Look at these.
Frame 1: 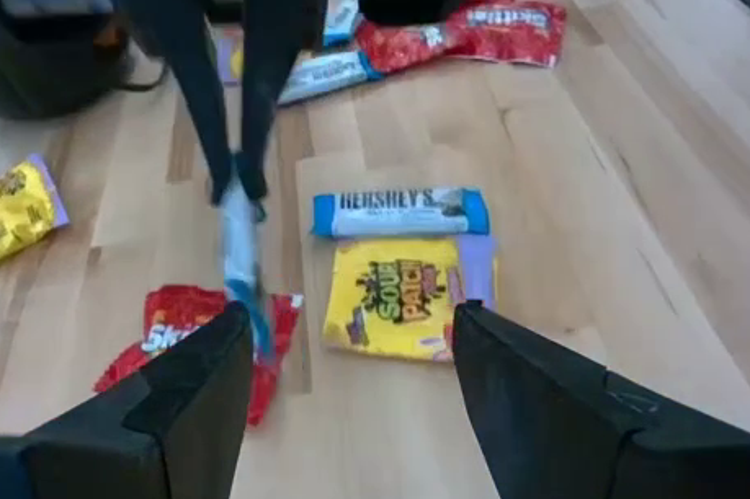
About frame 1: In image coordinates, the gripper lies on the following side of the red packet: left.
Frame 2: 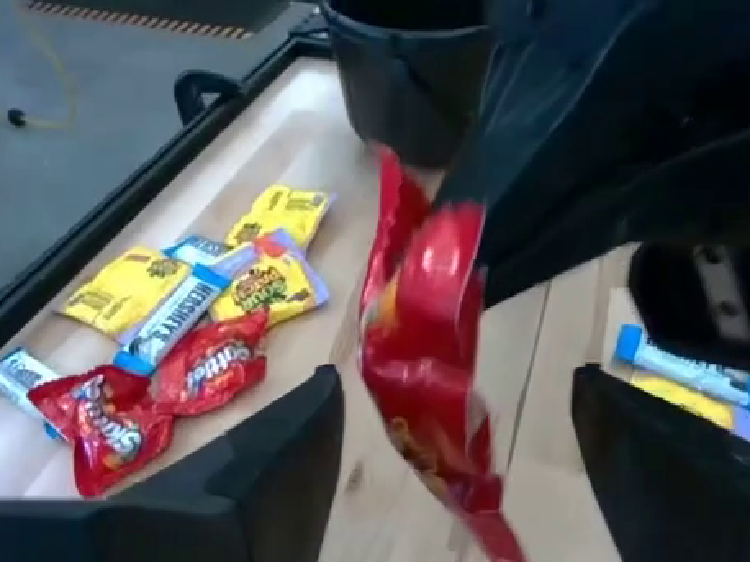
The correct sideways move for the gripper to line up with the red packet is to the left.
